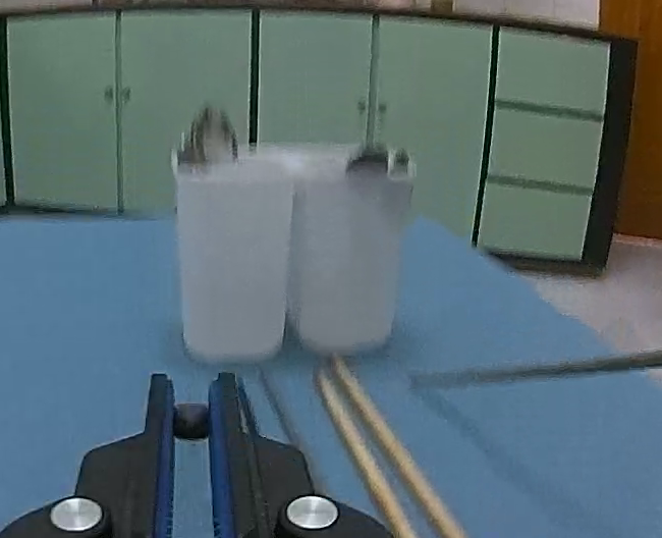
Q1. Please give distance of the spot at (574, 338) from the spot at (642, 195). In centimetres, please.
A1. About 226.3 centimetres, straight-line.

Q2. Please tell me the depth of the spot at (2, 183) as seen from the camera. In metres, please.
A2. Estimated at 2.062 metres.

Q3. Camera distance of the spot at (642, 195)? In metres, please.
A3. 2.391 metres from the camera.

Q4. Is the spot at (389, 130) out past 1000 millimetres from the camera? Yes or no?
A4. yes

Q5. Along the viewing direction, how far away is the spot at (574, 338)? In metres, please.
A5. 0.462 metres.

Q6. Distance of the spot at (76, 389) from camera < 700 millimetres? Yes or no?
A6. yes

